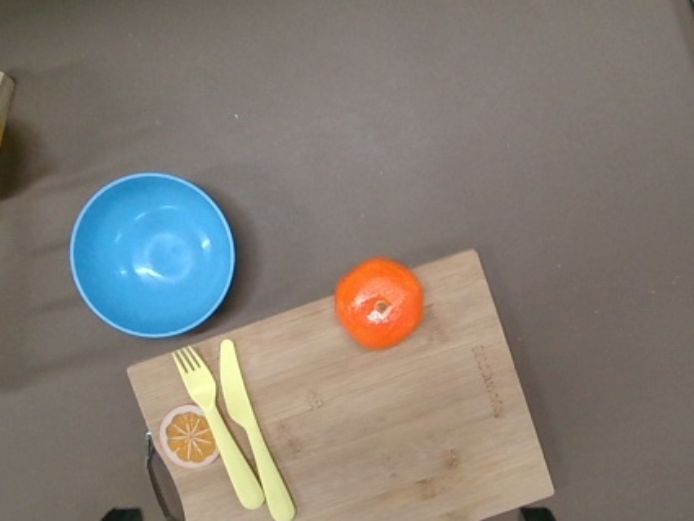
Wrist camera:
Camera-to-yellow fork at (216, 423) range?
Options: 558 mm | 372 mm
558 mm

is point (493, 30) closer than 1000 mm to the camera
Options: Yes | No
Yes

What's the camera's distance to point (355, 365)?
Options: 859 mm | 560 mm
560 mm

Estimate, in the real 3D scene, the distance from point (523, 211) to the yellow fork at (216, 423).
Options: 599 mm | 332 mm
332 mm

